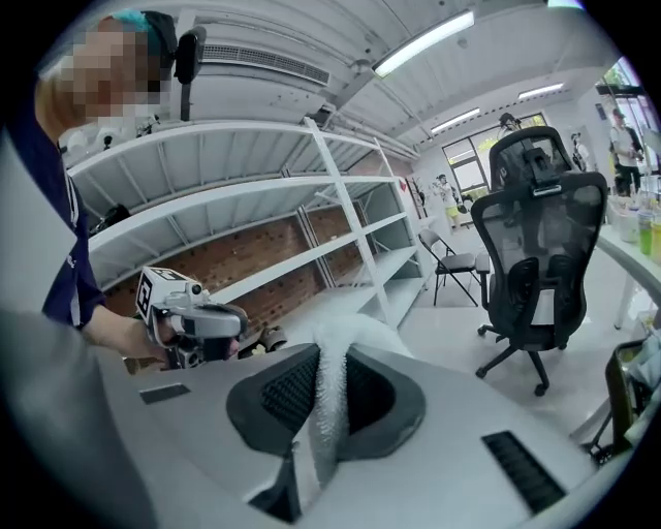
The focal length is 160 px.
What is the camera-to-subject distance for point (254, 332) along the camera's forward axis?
1.12m

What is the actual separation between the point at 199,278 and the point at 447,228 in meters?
4.62

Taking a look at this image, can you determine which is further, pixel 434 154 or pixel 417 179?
pixel 434 154

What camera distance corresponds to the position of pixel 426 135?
3.13 meters

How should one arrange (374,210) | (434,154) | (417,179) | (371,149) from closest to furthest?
(371,149) → (374,210) → (417,179) → (434,154)

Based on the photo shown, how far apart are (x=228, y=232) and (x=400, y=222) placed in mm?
1815

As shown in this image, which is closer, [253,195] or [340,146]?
[253,195]

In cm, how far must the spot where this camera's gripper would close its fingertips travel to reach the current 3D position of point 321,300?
119.9

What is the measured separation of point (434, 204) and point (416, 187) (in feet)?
2.08

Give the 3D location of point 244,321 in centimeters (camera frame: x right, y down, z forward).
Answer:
(-10.7, 7.0, 17.0)

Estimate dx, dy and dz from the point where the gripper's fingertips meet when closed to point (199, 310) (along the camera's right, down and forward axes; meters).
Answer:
(-0.176, 0.011, 0.067)

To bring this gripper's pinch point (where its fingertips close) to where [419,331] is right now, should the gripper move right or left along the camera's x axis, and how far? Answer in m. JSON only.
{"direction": "right", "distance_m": 0.783}

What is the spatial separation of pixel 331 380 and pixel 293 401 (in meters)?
0.03

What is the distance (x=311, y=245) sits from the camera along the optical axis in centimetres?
147.4

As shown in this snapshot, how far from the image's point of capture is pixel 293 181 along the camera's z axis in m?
0.77

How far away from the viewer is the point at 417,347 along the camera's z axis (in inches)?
41.57

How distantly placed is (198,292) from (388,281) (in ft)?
6.99

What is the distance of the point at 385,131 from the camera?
8.818 ft

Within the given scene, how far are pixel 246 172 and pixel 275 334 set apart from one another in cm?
124.5

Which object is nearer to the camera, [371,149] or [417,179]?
[371,149]

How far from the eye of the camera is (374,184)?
1626 mm

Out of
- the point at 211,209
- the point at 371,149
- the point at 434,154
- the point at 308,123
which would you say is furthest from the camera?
the point at 434,154

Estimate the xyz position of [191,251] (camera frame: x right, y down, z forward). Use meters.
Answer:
(-1.010, -0.094, 0.898)

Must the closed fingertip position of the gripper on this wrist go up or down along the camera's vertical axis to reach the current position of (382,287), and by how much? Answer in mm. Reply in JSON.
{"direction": "down", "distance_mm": 124}

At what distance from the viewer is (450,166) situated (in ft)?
11.11

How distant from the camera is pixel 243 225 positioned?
1.10 meters

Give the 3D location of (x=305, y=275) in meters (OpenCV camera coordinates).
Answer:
(-0.256, 0.104, 1.476)
